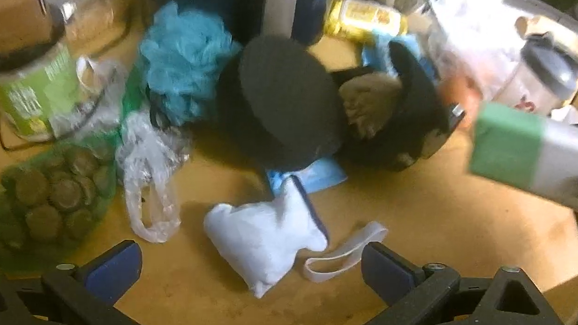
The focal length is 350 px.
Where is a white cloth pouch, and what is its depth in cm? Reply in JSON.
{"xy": [264, 231], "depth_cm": 25.2}
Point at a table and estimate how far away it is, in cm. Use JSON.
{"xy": [442, 217], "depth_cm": 33.6}
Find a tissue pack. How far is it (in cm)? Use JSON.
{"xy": [534, 156], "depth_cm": 17.6}
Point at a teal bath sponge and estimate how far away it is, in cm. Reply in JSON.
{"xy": [185, 64], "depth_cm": 28.8}
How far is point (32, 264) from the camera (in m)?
0.232
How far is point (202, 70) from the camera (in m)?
0.292
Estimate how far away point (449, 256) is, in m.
0.311
